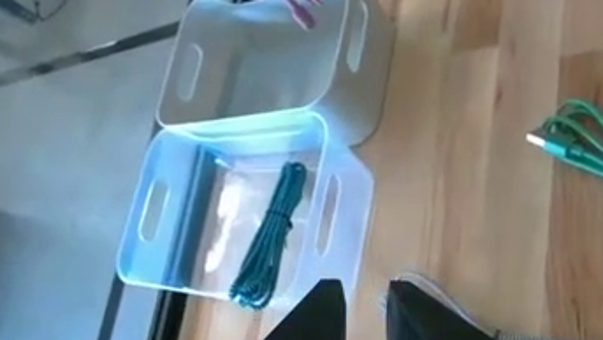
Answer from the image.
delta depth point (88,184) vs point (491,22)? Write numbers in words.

One hundred ninety-three centimetres.

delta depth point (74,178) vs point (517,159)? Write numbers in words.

Two hundred seven centimetres.

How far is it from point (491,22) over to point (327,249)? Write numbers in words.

Twenty-two centimetres.

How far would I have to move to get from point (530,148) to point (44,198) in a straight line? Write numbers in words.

Two hundred fifty-three centimetres.

